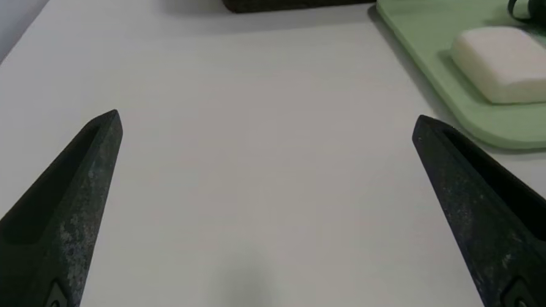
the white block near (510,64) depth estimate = 0.317 m
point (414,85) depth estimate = 0.351 m
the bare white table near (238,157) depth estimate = 0.291 m
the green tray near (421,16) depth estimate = 0.439 m
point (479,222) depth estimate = 0.096 m
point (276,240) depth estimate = 0.241 m
